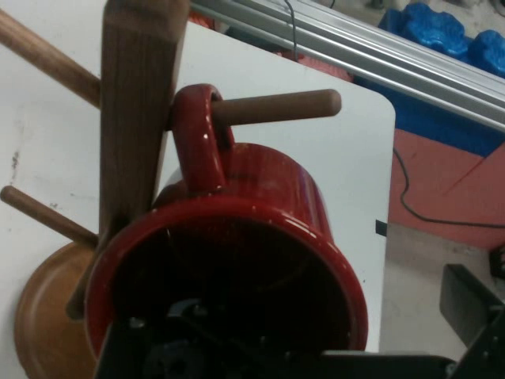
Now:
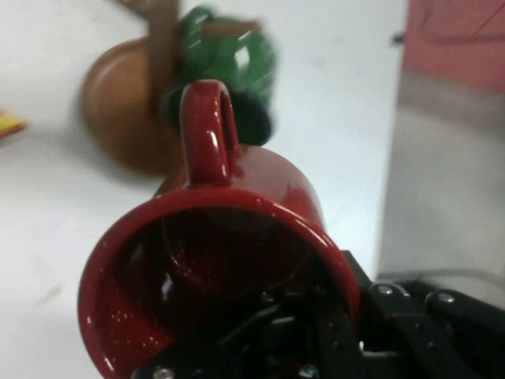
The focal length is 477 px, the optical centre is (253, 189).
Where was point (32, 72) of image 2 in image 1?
out of view
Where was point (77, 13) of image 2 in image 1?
hidden
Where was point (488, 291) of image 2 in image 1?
out of view
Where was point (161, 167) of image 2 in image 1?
out of view
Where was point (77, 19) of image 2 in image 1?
hidden
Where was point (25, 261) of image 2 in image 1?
out of view
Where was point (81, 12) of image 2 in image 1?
hidden
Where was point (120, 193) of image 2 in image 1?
out of view
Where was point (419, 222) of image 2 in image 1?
out of view
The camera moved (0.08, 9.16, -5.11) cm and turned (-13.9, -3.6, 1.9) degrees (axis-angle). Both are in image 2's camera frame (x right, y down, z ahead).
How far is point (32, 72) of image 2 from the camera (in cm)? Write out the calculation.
Same point in image 1: out of view, so can't triangulate
Depth by eye ~ 45.7 cm
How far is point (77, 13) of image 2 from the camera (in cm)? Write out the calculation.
Same point in image 1: hidden, so can't triangulate
Depth by eye ~ 48.9 cm
